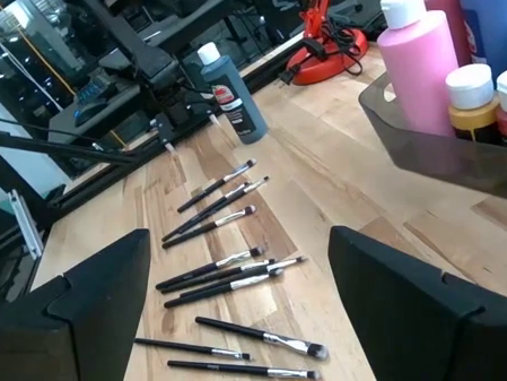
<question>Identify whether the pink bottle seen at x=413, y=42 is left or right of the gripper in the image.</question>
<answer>Right.</answer>
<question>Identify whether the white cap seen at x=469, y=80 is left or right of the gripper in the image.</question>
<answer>Right.</answer>
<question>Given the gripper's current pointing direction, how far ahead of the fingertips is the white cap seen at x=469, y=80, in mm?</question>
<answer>Around 169 mm.</answer>
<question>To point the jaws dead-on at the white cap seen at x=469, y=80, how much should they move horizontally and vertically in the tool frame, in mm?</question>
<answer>171 mm to the right / 30 mm up.</answer>
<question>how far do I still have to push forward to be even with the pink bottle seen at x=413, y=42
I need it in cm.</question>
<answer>Around 19 cm.</answer>
